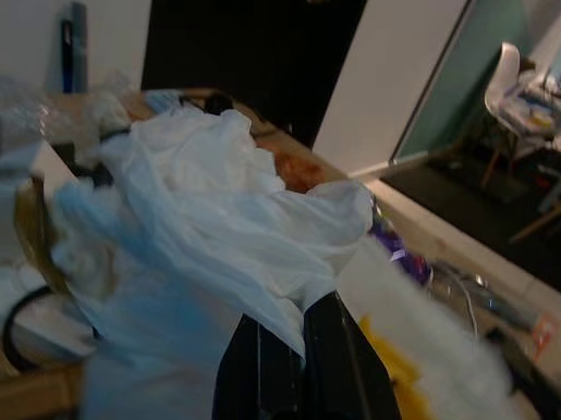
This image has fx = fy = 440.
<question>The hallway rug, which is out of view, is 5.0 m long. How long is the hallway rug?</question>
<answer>The hallway rug is 5.0 m long.</answer>
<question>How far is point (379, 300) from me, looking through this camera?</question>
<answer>about 0.142 meters</answer>
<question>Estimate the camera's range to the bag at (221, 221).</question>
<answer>about 0.100 meters</answer>
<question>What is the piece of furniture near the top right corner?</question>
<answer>A white chair</answer>
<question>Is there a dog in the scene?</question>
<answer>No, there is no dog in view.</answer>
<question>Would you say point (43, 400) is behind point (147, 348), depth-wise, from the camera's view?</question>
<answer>yes</answer>
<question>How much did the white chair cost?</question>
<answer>Can't tell from the photo</answer>
